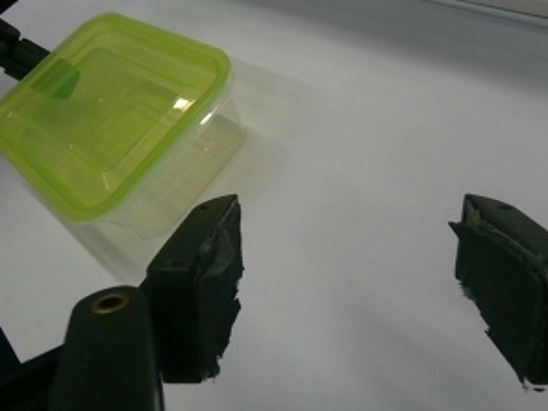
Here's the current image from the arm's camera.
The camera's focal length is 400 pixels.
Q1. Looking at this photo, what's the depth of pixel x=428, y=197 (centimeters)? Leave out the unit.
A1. 18.2

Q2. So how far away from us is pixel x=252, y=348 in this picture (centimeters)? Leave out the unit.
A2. 18.1

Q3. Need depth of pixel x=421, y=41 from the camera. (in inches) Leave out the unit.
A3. 9.0

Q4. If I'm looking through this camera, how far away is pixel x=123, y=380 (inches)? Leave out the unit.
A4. 2.2

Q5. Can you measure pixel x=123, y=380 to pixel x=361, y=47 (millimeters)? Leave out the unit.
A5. 236

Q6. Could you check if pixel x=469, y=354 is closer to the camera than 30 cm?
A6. Yes

